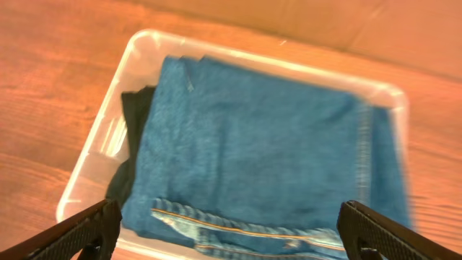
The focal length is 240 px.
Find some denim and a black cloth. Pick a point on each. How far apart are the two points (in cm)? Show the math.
Denim: pixel (267, 147), depth ≈ 30.1 cm
Black cloth: pixel (137, 100), depth ≈ 31.8 cm
Difference across the image ≈ 18.5 cm
Depth difference = 31.8 − 30.1 = 1.7 cm
Straight-line distance = √(difference across the image² + depth difference²) = √(18.5² + 1.7²) = 18.6 cm
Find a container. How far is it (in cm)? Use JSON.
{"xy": [153, 44], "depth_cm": 34.0}
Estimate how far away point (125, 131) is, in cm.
32.5
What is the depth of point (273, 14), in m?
0.45
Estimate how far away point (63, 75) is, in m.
0.46
